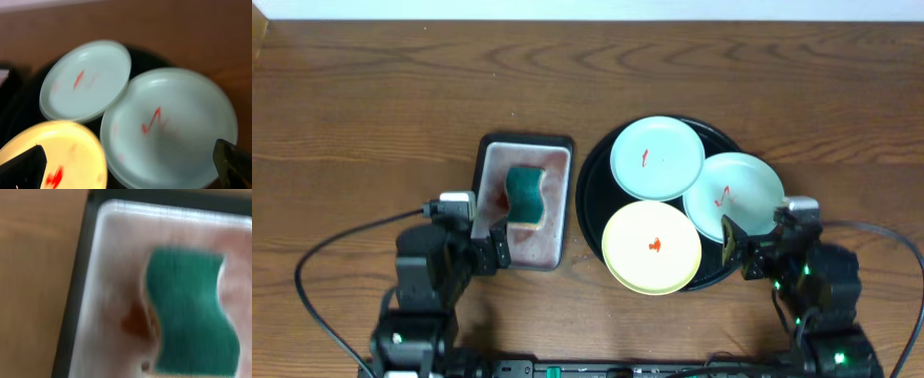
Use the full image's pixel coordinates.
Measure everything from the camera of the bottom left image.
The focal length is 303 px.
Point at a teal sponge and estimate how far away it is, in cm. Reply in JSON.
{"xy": [190, 312], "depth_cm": 24.8}
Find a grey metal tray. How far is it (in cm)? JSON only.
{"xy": [178, 221], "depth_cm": 31.5}
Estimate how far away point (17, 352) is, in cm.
24.8
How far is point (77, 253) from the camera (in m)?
0.274
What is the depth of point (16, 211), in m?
0.305
